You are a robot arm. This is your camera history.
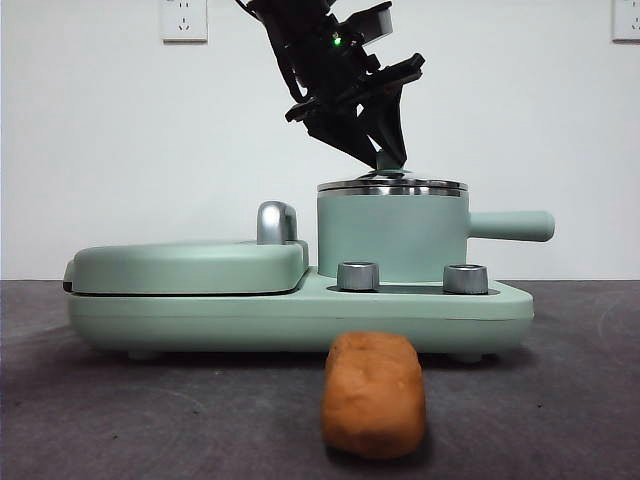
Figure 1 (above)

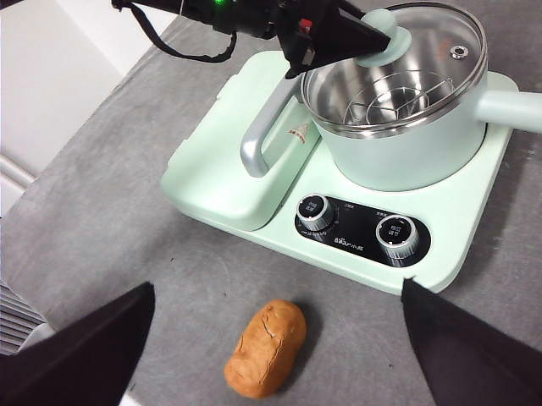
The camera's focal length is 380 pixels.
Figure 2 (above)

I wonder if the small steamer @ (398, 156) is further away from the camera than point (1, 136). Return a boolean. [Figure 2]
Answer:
False
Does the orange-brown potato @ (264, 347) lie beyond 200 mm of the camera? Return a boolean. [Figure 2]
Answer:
True
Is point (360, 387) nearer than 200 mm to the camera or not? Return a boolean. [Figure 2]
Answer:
False
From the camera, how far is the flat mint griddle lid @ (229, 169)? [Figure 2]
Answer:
436 mm.
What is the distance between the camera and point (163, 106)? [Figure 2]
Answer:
760 mm.
